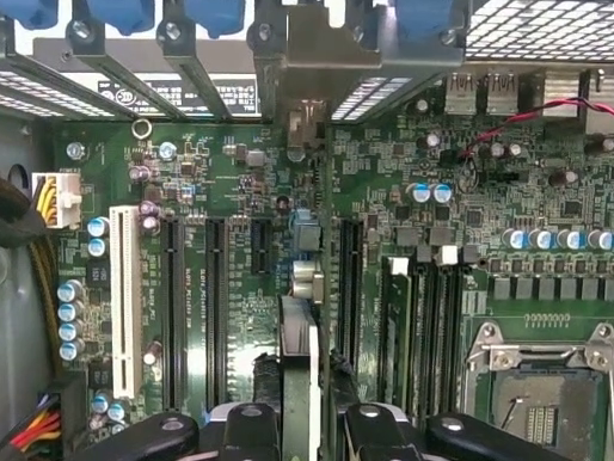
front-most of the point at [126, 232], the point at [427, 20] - The point at [427, 20].
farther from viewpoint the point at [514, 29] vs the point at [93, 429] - The point at [93, 429].
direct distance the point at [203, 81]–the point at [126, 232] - 9.4 cm.
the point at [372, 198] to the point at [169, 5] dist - 13.7 cm.
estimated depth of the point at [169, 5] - 10.0 cm.
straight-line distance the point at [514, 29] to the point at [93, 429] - 23.3 cm.
